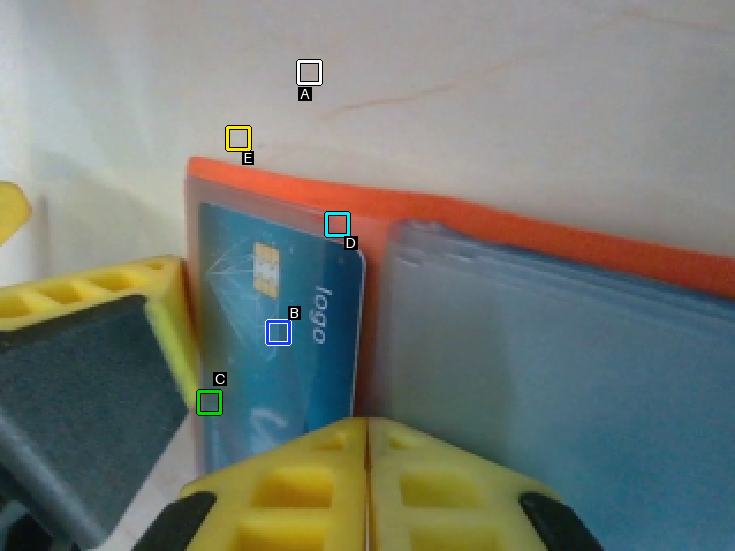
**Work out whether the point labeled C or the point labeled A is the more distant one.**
That would be the point labeled C.

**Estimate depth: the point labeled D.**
Roughly 3.7 inches.

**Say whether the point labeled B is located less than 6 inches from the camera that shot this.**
yep

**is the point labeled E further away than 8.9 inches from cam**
nope

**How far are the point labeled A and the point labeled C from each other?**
Around 3.7 inches.

